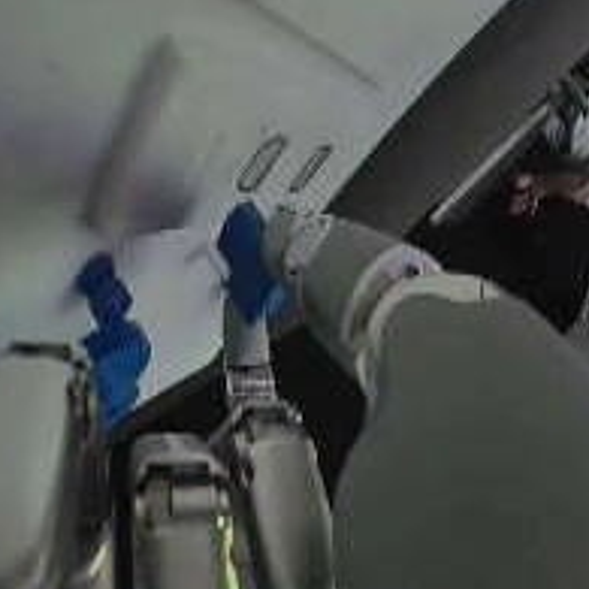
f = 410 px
Given the surface at 101,74 and the surface at 285,140, the farther one from the lens is the surface at 285,140.
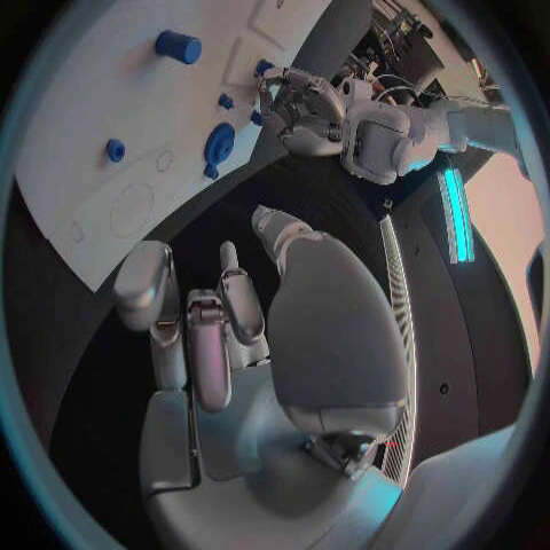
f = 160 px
Given the surface at 392,195 and the surface at 206,122, the farther one from the lens is the surface at 392,195.
